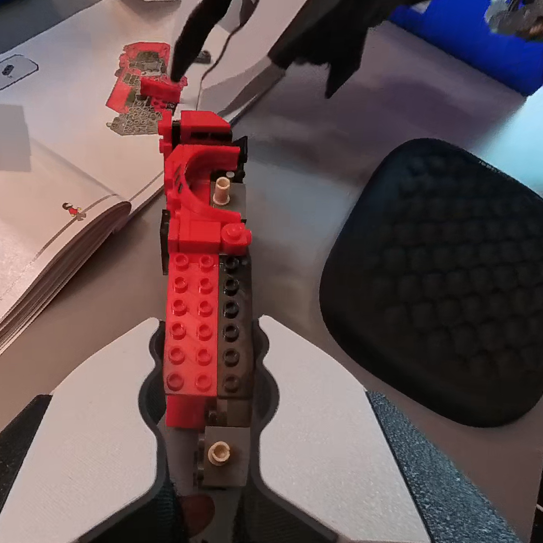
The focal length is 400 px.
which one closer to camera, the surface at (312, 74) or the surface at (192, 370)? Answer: the surface at (192, 370)
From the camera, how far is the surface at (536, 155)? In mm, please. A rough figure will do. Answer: 378 millimetres
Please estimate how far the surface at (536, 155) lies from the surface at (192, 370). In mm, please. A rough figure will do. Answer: 365 millimetres
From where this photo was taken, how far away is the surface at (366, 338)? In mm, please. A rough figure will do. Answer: 198 millimetres
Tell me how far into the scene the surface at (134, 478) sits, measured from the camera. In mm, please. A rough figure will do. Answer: 65 millimetres
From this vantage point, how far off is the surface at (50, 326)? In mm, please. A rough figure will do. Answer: 161 millimetres
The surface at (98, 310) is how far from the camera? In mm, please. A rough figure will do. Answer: 173 millimetres
